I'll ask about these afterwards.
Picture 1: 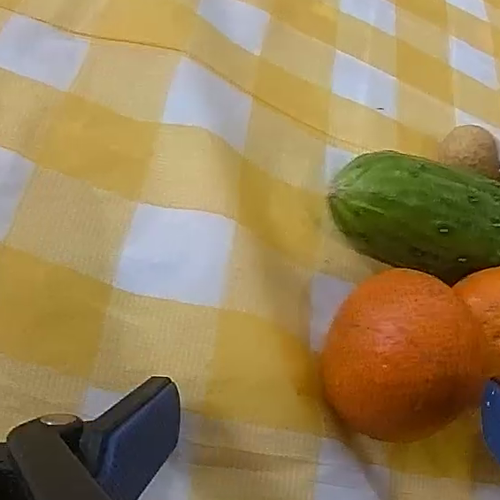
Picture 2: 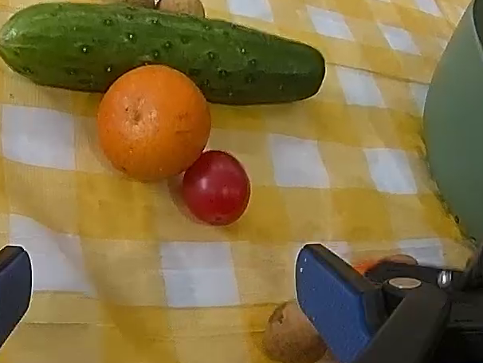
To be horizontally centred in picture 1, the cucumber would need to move left.
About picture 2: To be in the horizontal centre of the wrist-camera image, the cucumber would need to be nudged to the right.
